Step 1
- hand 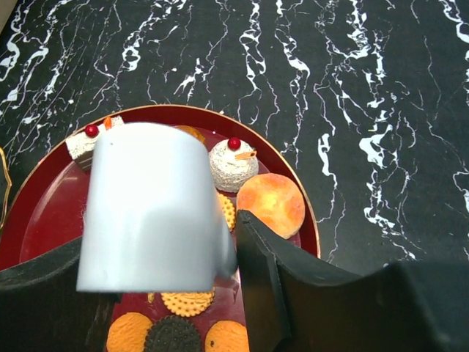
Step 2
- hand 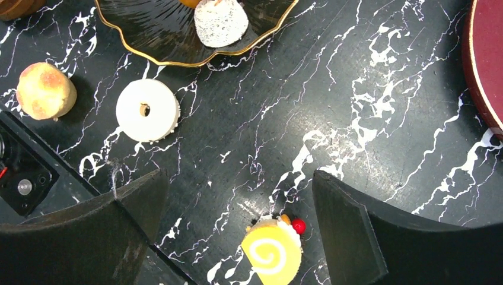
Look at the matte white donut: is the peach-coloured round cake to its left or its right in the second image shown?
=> left
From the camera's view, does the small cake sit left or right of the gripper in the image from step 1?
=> right
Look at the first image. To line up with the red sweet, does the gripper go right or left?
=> right
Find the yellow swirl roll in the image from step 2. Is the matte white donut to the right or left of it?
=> left
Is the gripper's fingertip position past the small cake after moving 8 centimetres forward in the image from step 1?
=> no
